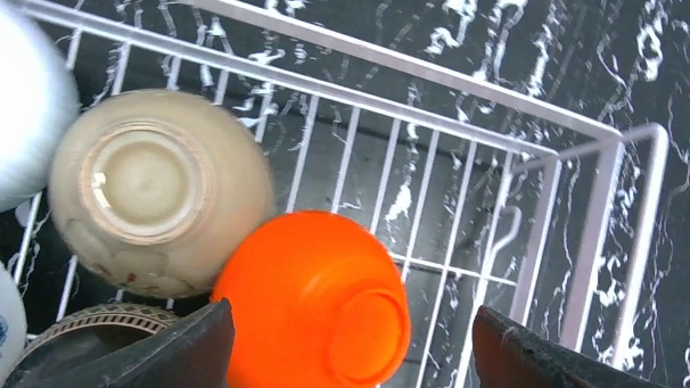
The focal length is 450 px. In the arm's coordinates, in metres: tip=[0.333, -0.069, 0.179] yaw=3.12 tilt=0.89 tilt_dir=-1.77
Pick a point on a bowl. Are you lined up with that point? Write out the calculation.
Bowl: at (161, 186)
Going straight down, the gripper lands at: (328, 300)
Error right in the picture: about -0.071 m
Error up in the picture: about 0.049 m
Picture right, in the arm's axes = (cos(yaw), sin(yaw)) = (cos(3.12), sin(3.12)) = (-1.000, 0.022)
Picture up, in the arm's axes = (-sin(yaw), cos(yaw)) = (-0.022, -1.000)
Move = error right * picture right + error up * picture up = -0.071 * (-1.000, 0.022) + 0.049 * (-0.022, -1.000) = (0.070, -0.051) m
New position = tip + move = (0.333, -0.069) + (0.070, -0.051) = (0.403, -0.120) m
Distance to move = sqrt(0.070^2 + (-0.051)^2) = 0.087 m
Lined up (within 0.02 m)? 0.087 >= 0.02, so no
